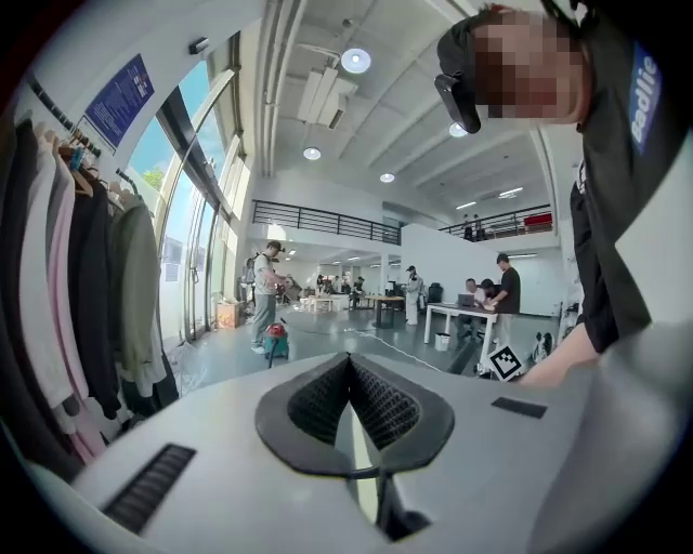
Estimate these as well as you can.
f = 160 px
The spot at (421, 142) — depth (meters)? 4.87 m
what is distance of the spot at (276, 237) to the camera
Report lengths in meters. 5.20 m
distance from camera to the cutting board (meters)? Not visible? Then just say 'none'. none
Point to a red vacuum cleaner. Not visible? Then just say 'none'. (278, 341)
